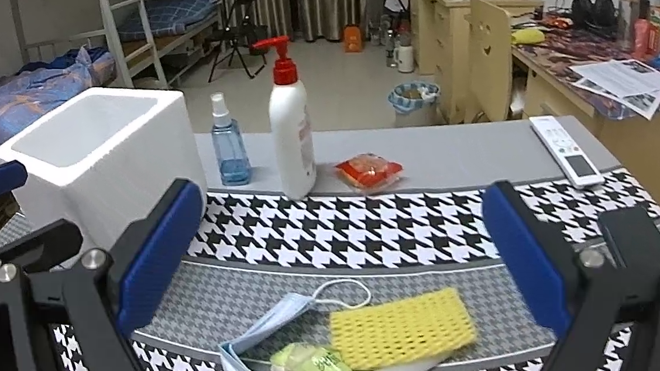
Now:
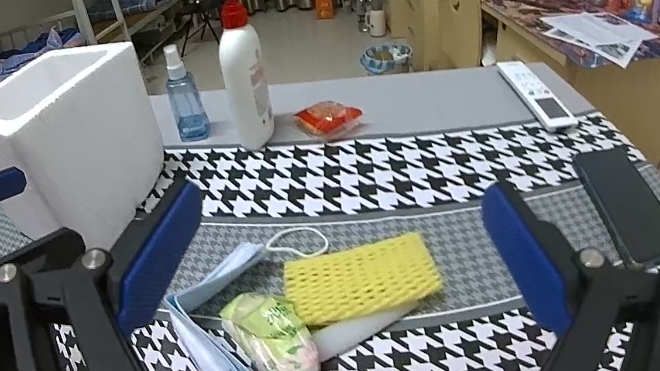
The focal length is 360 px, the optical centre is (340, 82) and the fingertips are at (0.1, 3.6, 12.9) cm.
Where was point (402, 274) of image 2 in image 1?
[440, 327]
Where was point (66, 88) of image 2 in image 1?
[120, 139]
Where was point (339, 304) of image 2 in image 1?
[382, 353]
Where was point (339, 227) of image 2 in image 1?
[381, 280]
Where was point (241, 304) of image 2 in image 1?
[293, 353]
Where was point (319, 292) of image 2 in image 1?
[364, 342]
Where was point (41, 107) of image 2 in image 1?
[96, 159]
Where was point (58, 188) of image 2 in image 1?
[107, 231]
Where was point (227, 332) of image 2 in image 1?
out of view
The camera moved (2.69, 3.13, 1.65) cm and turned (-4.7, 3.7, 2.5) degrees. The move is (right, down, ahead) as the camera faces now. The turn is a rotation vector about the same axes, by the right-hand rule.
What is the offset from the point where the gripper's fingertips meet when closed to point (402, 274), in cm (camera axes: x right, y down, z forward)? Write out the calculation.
Match in image 1: (440, 327)
Lens distortion: too large to triangulate
Estimated depth ≈ 22.2 cm
Right of the camera ≈ 4.3 cm
Down from the camera ≈ 13.3 cm
Offset = (right, down, depth) − fingertips = (4.3, 13.3, 22.2) − (0.1, 3.6, 12.9) = (4.2, 9.7, 9.3) cm
Is that point where the fingertips would close? no
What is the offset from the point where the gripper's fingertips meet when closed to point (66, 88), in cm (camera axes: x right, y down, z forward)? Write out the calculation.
Match in image 1: (120, 139)
Lens distortion: too large to triangulate
Estimated depth ≈ 24.0 cm
Right of the camera ≈ -23.3 cm
Down from the camera ≈ 0.5 cm
Offset = (right, down, depth) − fingertips = (-23.3, 0.5, 24.0) − (0.1, 3.6, 12.9) = (-23.4, -3.1, 11.1) cm
Is that point where the fingertips would close? no
